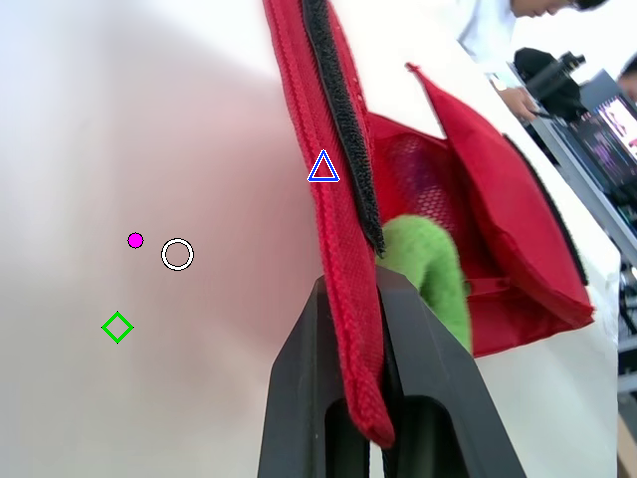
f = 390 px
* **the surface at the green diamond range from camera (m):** 0.123
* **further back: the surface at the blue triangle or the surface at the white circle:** surface at the white circle
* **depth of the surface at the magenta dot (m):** 0.141
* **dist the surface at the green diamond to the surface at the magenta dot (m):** 0.033
